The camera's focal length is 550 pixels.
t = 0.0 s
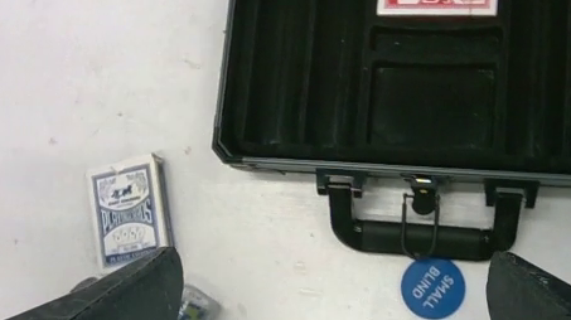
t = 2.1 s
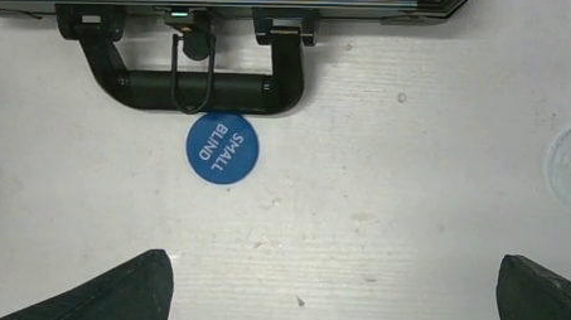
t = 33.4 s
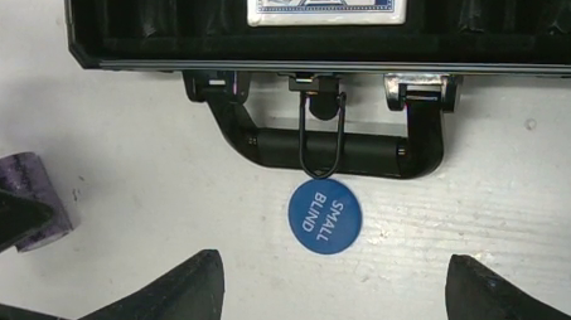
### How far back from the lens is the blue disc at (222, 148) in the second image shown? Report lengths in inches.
14.3 inches

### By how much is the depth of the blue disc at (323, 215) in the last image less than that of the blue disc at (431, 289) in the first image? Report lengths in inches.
3.0 inches

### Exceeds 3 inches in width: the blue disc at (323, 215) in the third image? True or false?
False

